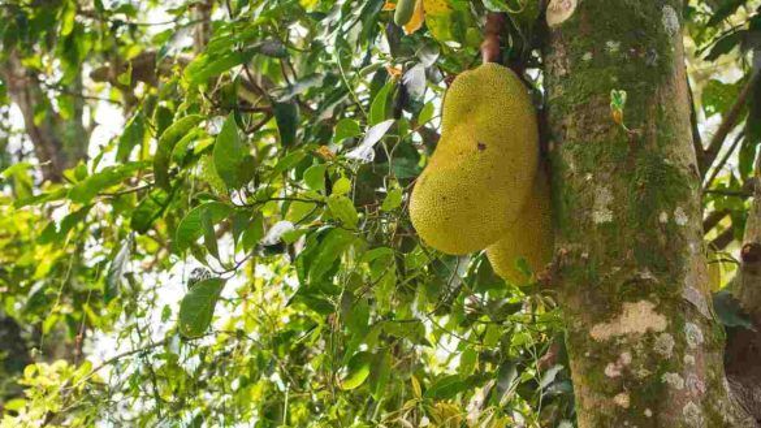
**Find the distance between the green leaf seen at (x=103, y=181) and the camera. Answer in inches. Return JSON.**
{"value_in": 141.9}

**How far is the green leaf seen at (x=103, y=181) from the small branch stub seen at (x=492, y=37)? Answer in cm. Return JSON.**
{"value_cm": 107.6}

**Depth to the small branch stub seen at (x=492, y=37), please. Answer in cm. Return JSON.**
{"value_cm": 297.4}

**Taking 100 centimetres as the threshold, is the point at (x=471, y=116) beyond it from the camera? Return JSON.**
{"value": true}

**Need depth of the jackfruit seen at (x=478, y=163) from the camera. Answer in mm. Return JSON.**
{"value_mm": 2806}

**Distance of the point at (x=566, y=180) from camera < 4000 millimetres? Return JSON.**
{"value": true}

